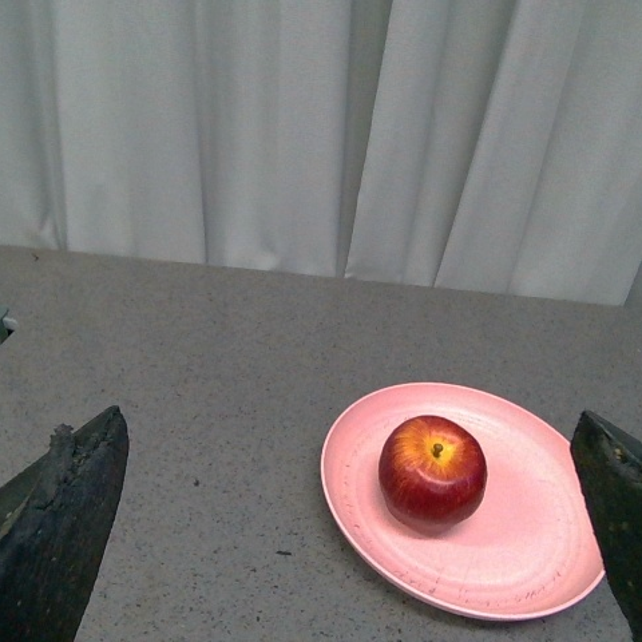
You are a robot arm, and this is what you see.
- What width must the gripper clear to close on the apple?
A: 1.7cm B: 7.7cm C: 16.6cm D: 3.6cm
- B: 7.7cm
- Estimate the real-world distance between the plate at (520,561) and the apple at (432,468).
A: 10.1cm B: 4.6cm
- A: 10.1cm
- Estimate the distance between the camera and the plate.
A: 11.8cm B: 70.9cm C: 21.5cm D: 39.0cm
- D: 39.0cm
